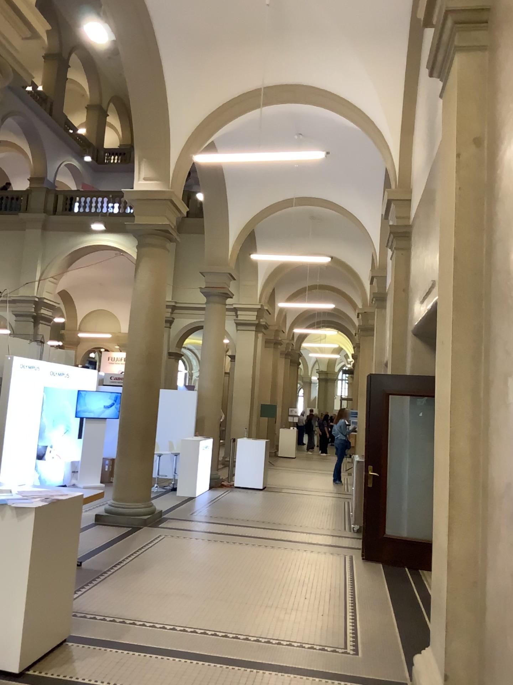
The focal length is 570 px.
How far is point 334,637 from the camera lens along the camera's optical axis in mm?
4172

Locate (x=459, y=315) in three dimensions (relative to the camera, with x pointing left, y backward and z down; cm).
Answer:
(-117, -329, -14)

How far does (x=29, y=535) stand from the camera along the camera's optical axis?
349 centimetres

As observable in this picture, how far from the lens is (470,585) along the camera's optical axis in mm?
3016

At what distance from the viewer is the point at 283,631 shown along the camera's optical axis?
4.23 meters

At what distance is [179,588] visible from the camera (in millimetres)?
4961

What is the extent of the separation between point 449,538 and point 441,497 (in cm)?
22

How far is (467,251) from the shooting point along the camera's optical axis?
3.33m

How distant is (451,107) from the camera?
3.41m

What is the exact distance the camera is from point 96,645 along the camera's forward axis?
153 inches

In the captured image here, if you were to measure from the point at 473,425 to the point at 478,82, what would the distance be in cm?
202

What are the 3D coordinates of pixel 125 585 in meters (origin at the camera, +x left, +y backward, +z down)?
(1.15, -4.93, 2.13)

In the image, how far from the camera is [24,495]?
3748 millimetres

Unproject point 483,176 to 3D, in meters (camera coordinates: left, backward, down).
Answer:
(-1.33, -3.35, -0.97)
